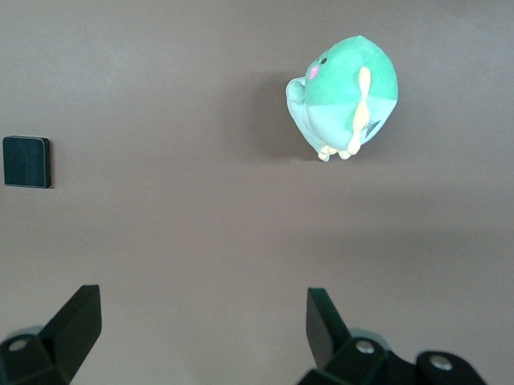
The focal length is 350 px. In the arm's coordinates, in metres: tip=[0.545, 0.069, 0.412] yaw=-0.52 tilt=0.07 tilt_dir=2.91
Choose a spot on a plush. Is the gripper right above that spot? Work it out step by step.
Plush: at (343, 99)
Where the gripper would land: (237, 170)
Gap right in the image ≈ 0.123 m
Gap up in the image ≈ 0.101 m
Image right, in the arm's axes = (cos(yaw), sin(yaw)) = (cos(-0.52), sin(-0.52)) = (0.868, -0.497)
Image up, in the arm's axes = (-sin(yaw), cos(yaw)) = (0.497, 0.868)
Move = gap right × image right + gap up × image up = 0.123 × (0.868, -0.497) + 0.101 × (0.497, 0.868) = (0.157, 0.027) m
Goal = tip + move = (0.545, 0.069) + (0.157, 0.027) = (0.702, 0.096) m
Length of the move = √(0.157² + 0.027²) = 0.159 m
Lined up (within 0.02 m)? 0.159 ≥ 0.02, so no
